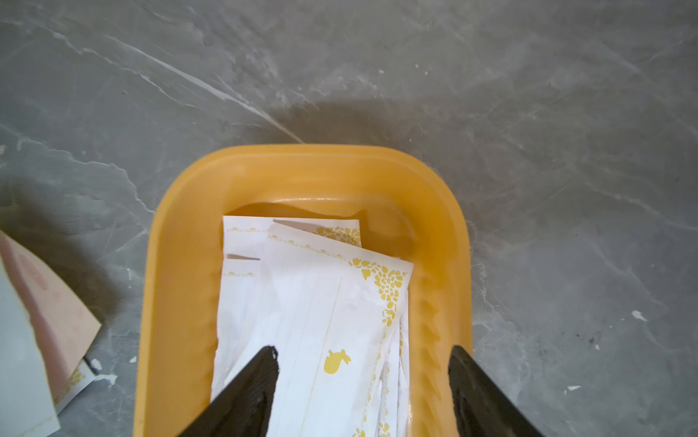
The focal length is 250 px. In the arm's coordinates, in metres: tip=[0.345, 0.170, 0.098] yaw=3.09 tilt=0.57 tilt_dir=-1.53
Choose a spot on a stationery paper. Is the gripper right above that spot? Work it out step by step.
Stationery paper: pixel (66, 326)
Going straight down, the gripper lands at: (365, 310)
Offset right in the picture ≈ -0.225 m
Offset up in the picture ≈ -0.016 m
Picture right, in the arm's axes = (cos(yaw), sin(yaw)) = (cos(3.09), sin(3.09)) = (-0.999, 0.052)
Picture up, in the arm's axes = (-sin(yaw), cos(yaw)) = (-0.052, -0.999)
Move = offset right × picture right + offset up × picture up = -0.225 × (-0.999, 0.052) + (-0.016) × (-0.052, -0.999) = (0.226, 0.004) m
New position = tip + move = (0.345, 0.170) + (0.226, 0.004) = (0.571, 0.174) m
Distance to move = √(0.226² + 0.004²) = 0.226 m
Lined up (within 0.02 m)? 0.226 ≥ 0.02, so no
